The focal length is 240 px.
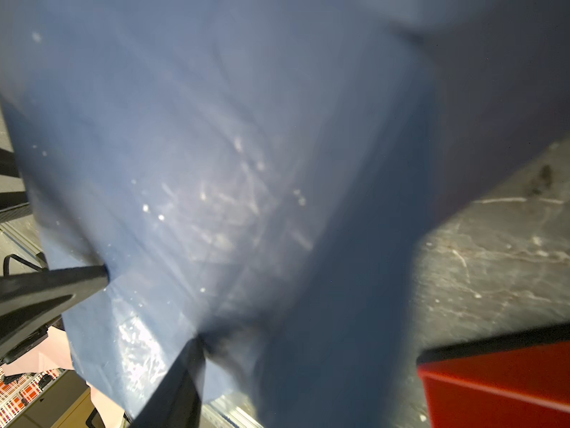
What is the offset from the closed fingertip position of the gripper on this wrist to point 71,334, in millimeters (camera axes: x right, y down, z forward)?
(-132, 26, 50)

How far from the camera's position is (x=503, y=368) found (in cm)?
11.7

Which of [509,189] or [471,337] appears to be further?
[471,337]

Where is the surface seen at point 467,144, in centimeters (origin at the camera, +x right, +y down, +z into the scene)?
(6.3, -2.3, 9.4)

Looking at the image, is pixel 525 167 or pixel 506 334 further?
pixel 506 334

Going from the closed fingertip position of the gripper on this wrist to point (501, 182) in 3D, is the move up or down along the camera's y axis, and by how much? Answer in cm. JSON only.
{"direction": "up", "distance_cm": 6.1}

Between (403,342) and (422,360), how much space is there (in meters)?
0.012

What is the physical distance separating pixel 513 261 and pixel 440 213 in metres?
0.031

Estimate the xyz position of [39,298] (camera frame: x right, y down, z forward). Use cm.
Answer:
(-10.1, 3.2, 8.4)

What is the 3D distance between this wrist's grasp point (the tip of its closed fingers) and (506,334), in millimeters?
116

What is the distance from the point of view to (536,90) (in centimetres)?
8.4

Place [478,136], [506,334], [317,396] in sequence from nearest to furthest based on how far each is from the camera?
[317,396]
[478,136]
[506,334]

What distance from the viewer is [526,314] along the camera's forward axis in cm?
11.7

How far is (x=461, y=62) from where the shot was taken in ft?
0.277

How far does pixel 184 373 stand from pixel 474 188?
119mm

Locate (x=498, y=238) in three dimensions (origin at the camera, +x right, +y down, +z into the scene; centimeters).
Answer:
(8.2, 0.9, 10.7)

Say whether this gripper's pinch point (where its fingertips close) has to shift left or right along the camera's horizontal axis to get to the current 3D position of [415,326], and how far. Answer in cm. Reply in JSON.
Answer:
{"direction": "right", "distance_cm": 8.2}

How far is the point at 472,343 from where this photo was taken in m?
0.133

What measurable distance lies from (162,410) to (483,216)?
4.95 inches

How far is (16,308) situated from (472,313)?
0.198 m

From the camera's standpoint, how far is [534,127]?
88 mm

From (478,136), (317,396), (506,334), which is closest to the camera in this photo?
(317,396)

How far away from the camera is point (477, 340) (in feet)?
0.432

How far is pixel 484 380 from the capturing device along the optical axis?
0.387 feet

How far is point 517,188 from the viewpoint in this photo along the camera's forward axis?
97 millimetres
